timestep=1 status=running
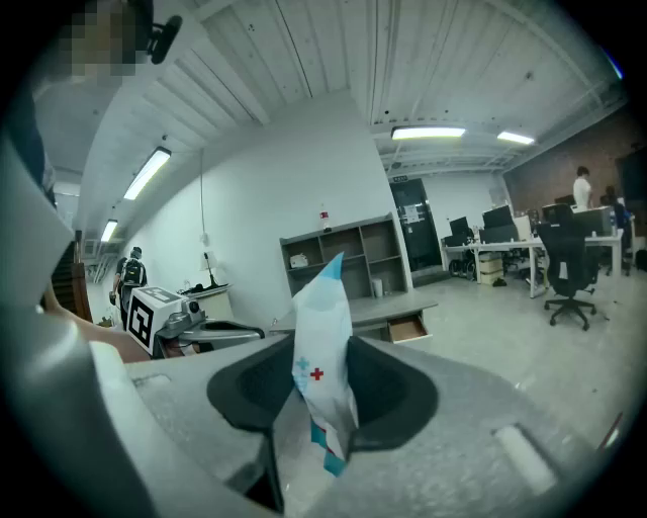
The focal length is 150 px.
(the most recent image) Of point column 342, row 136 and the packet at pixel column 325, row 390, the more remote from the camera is point column 342, row 136.
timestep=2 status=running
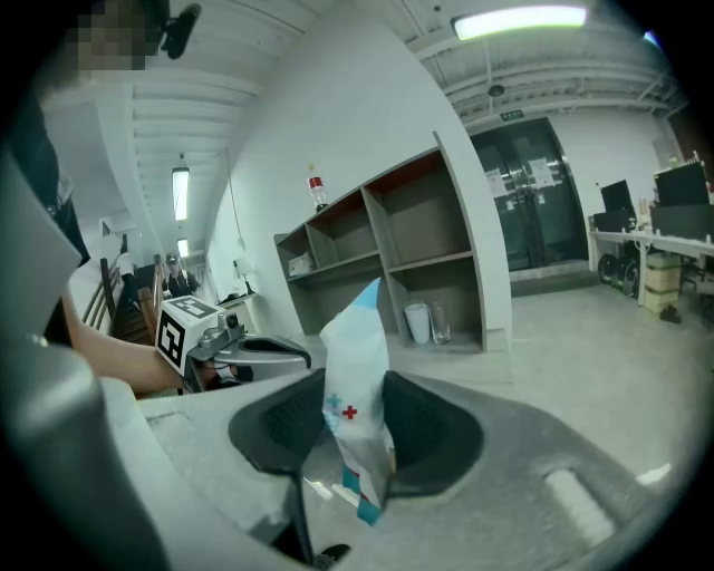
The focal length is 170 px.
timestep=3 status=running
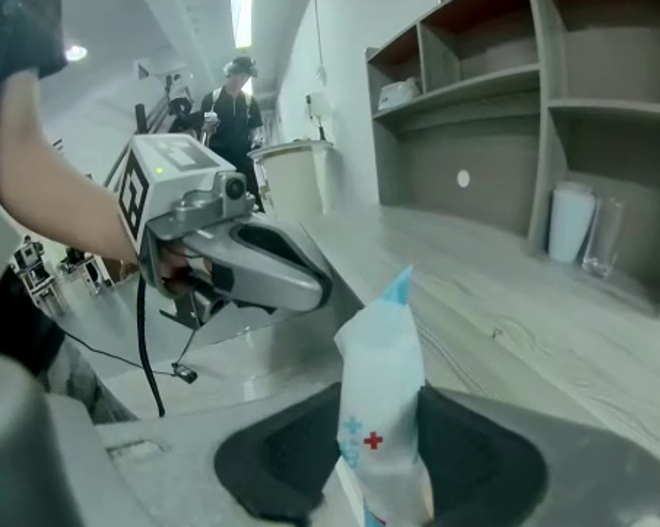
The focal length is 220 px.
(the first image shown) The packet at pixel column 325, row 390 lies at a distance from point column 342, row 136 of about 1.66 m.
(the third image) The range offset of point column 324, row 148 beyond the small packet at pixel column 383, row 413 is 1.32 m.
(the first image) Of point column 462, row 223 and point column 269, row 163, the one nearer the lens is point column 269, row 163.
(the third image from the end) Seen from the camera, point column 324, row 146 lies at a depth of 1.20 m.
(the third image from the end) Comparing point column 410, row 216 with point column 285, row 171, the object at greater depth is point column 410, row 216.
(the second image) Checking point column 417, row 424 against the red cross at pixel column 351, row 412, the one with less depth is point column 417, row 424.
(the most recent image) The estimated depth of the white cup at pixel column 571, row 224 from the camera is 0.23 m.
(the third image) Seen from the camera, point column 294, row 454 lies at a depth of 0.07 m.
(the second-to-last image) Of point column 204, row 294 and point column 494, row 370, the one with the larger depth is point column 204, row 294.
